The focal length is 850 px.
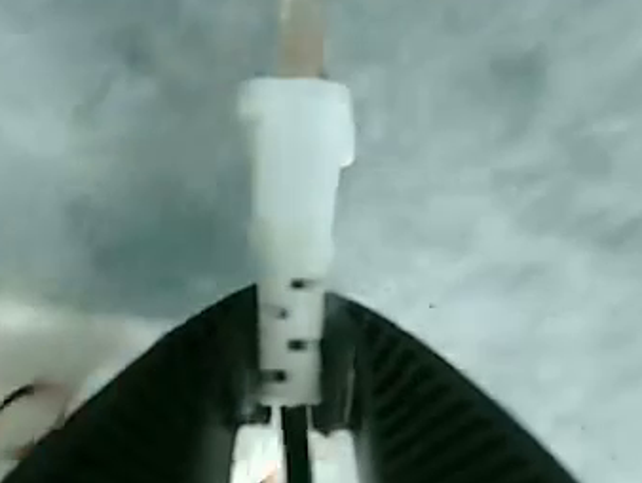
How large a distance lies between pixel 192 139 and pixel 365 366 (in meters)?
0.070

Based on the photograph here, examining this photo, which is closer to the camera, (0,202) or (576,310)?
(576,310)

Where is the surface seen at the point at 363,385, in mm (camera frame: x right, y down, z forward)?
(5, 18, 111)

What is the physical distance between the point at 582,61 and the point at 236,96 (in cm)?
6.1

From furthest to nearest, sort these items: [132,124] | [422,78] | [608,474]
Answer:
[608,474] → [132,124] → [422,78]

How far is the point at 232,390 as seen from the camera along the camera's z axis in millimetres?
113

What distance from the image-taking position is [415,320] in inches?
7.50

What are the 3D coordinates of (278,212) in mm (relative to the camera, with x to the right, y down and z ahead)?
(-6, -4, 123)

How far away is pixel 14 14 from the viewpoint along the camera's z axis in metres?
0.151

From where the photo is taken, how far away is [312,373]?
0.121 m

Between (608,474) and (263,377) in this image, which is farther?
(608,474)

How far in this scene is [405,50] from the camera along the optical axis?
134 mm

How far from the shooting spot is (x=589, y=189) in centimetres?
14.6

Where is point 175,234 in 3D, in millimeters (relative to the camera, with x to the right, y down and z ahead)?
(-32, -2, 190)

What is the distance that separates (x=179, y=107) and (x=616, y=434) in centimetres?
12.7

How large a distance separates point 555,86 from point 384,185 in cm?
4.1

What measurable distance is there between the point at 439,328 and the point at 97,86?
88 millimetres

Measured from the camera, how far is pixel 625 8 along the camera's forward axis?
0.383 feet

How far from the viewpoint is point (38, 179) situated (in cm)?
18.6

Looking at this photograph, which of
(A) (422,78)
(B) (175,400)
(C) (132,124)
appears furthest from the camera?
(C) (132,124)

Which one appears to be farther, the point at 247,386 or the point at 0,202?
the point at 0,202

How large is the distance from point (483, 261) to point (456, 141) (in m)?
0.032

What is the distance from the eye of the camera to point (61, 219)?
196 millimetres
